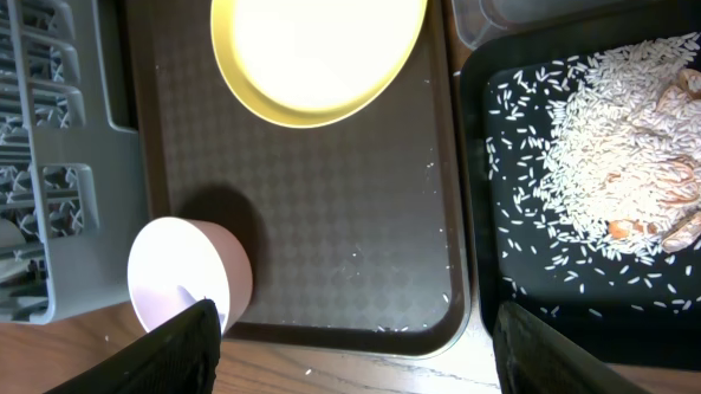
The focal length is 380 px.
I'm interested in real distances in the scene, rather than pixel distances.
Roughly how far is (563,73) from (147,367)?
264 mm

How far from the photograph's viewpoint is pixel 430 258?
28.1 cm

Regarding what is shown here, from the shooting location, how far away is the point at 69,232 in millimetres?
333

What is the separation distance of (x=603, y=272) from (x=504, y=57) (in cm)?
15.0

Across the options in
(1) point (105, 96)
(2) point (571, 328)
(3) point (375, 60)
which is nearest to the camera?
(2) point (571, 328)

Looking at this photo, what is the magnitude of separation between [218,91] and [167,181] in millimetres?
108

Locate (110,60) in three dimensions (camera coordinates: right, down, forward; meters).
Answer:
(-0.237, -0.134, 0.376)

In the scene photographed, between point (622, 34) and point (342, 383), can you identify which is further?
point (342, 383)

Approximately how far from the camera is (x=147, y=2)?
0.377 metres

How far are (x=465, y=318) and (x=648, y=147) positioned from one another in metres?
0.154

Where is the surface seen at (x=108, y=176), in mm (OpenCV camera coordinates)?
(-230, -19, 363)

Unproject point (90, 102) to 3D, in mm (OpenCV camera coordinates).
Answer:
(-243, -88, 356)

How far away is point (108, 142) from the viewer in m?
0.365

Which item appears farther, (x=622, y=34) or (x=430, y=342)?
(x=430, y=342)

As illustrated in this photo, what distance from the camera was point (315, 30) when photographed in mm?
302

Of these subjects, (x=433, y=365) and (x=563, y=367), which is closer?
(x=563, y=367)

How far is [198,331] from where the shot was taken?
84mm

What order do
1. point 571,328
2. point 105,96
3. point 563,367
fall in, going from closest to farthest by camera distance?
point 563,367
point 571,328
point 105,96

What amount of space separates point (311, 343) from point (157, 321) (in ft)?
0.481

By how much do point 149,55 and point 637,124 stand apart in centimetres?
41.5

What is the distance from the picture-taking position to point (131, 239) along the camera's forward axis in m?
0.377

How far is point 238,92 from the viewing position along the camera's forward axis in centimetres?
31.7

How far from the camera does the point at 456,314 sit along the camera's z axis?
0.272 metres
